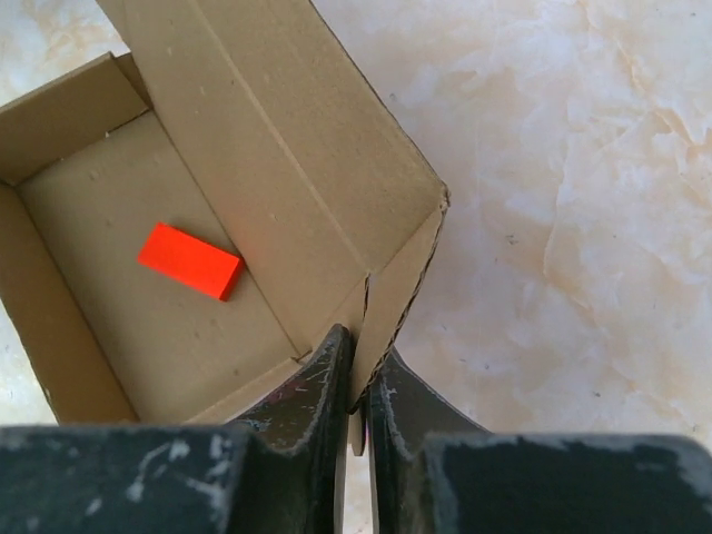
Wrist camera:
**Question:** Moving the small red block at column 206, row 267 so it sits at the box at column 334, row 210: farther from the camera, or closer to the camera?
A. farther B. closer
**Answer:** B

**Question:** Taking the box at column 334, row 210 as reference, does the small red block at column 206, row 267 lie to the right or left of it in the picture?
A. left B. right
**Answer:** A

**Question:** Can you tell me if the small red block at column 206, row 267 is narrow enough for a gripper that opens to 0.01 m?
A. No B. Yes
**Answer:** A

